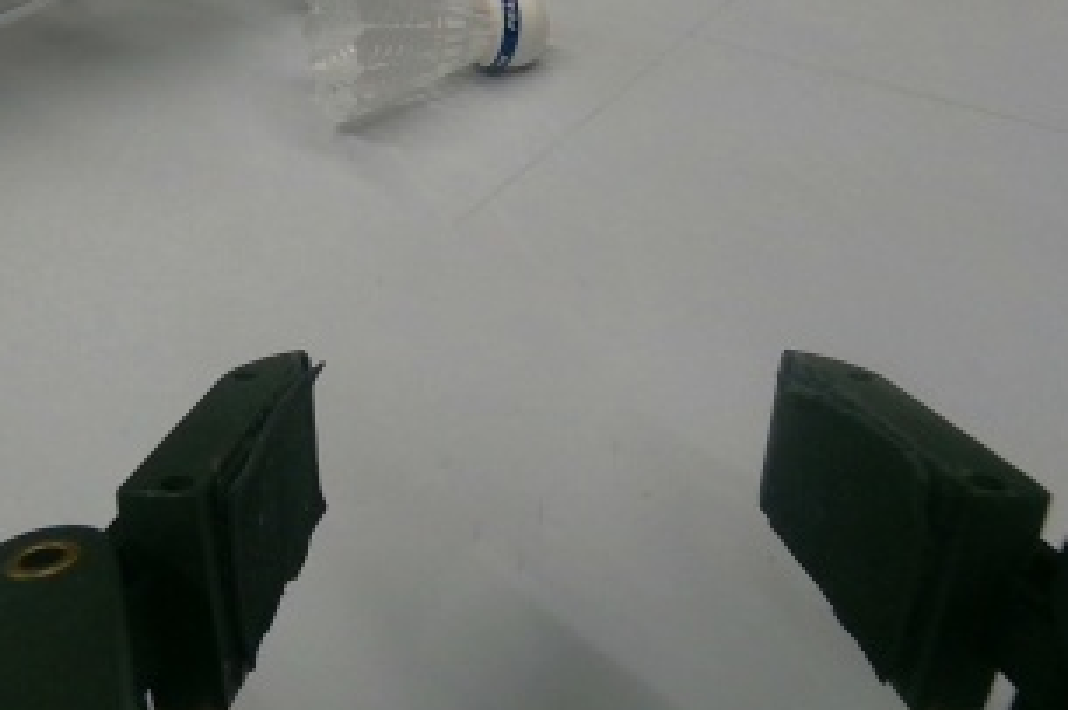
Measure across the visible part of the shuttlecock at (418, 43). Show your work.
Actual span ≈ 7.6 cm
Endpoints: (309, 43), (544, 43)
Apparent span = 544 - 309 = 235 px
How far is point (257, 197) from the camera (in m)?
0.225
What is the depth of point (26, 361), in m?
0.186
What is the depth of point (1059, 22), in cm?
26.1
